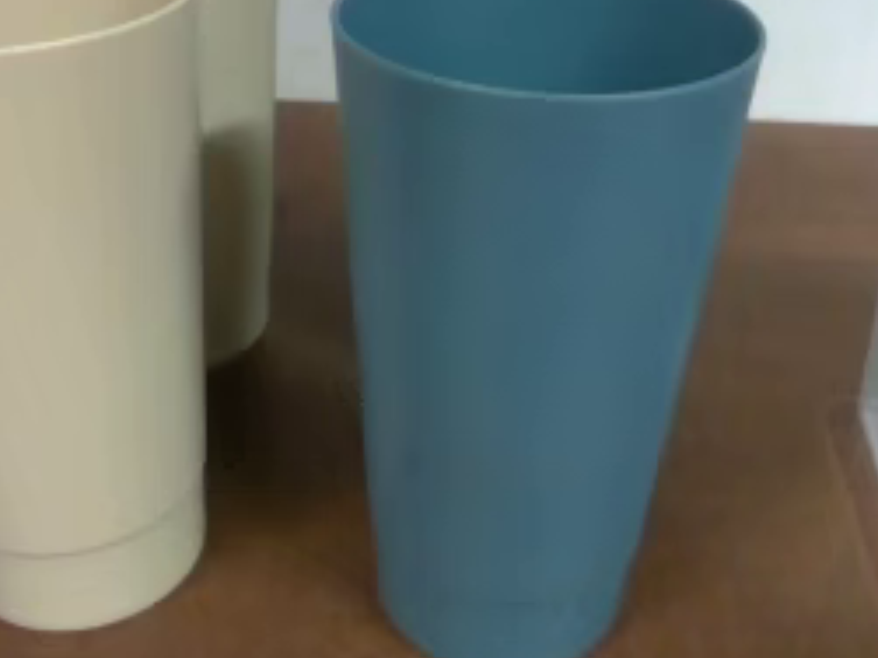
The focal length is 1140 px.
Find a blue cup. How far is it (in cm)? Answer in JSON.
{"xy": [498, 197], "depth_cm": 21.3}
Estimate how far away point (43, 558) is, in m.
0.29
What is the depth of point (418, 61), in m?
0.27
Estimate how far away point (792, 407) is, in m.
0.40
